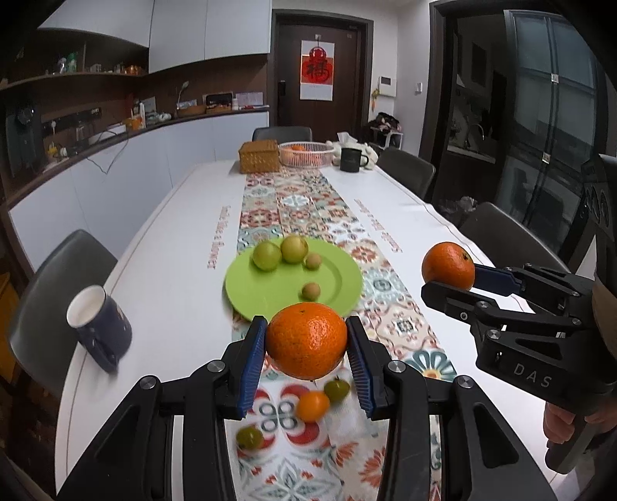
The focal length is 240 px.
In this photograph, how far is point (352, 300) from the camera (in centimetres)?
33.3

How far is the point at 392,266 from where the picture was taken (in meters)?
0.428

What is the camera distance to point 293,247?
15.46 inches

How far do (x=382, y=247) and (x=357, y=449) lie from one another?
0.382 m

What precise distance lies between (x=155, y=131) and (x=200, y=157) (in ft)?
1.512

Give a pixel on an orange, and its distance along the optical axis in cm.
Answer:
[307, 345], 9.4 cm

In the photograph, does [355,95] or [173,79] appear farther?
[355,95]

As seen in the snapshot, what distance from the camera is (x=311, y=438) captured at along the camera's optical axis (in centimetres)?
19.7

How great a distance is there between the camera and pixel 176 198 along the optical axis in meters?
0.683

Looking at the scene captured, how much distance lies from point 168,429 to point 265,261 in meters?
0.330

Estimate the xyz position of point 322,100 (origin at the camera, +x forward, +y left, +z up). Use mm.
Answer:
(1947, -161, 1591)

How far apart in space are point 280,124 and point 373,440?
2.422 m

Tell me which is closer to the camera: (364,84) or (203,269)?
(203,269)

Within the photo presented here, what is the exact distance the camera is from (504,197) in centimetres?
99.3

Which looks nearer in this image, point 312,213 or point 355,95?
point 312,213

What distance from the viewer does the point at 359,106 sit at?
194.8cm

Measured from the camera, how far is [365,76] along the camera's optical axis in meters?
1.681

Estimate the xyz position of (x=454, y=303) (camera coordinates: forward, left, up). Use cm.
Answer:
(11.8, -8.6, -2.4)
